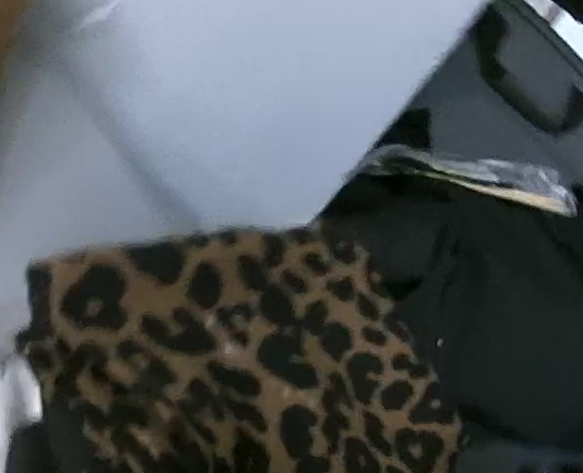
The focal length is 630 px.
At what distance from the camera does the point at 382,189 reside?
484mm

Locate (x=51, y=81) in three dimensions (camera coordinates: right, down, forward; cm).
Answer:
(-8.5, -6.1, 21.3)

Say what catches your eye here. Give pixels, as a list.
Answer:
- leopard-print garment (250, 400)

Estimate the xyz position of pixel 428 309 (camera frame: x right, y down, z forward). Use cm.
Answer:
(9.4, 4.6, 40.9)

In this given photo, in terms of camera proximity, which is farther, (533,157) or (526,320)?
(533,157)

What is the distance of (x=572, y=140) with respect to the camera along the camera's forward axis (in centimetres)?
60.4

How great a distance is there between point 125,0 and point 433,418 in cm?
20.6

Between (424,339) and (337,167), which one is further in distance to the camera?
(424,339)

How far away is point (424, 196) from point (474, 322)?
0.358ft

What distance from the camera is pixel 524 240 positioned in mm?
460

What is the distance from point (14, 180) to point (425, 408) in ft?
0.643

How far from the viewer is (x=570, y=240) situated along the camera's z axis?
1.596 ft

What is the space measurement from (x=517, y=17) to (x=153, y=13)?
45.3 cm

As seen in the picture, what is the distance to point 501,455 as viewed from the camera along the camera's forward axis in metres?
0.231

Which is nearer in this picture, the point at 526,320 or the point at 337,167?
the point at 337,167

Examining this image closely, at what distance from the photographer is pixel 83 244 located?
27.8cm

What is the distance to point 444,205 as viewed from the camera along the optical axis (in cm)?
46.0

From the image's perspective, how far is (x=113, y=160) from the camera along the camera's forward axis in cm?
25.6
